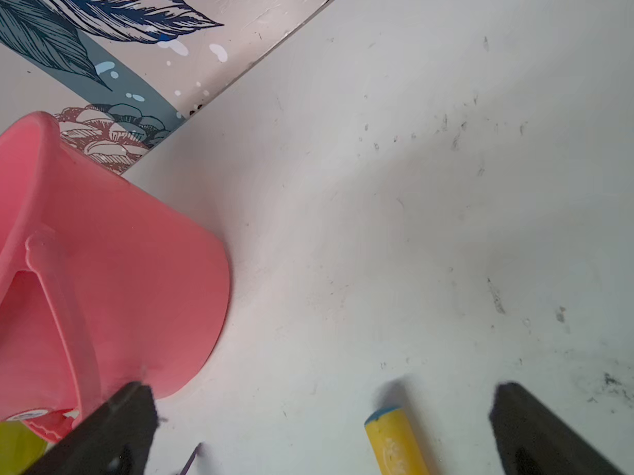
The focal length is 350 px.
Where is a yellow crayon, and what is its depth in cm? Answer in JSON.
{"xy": [388, 427], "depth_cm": 19.9}
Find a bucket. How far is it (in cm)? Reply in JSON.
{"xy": [62, 293], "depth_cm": 18.3}
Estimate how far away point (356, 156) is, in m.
0.32
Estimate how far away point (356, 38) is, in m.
0.38
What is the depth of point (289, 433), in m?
0.25
